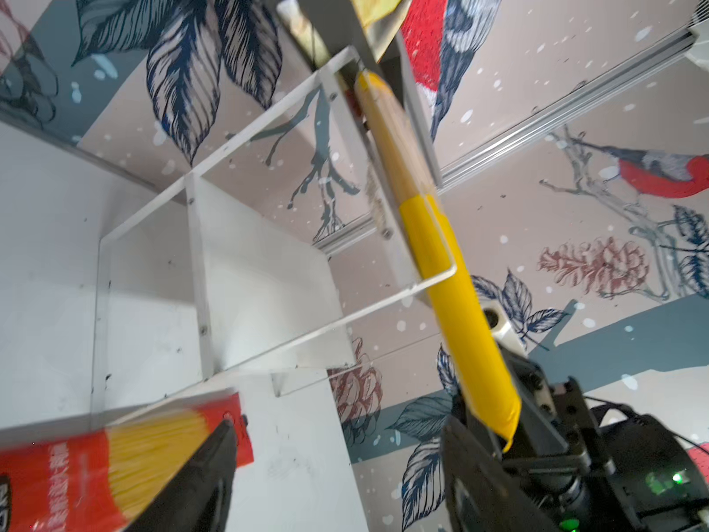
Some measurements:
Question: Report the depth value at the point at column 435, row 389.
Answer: roughly 686 millimetres

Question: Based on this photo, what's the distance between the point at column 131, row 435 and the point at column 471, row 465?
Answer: roughly 335 millimetres

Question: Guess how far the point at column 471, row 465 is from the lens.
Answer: roughly 76 millimetres

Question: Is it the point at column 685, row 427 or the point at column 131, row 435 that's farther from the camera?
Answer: the point at column 685, row 427

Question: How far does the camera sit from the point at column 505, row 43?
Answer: roughly 519 millimetres

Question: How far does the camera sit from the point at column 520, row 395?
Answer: roughly 218 millimetres

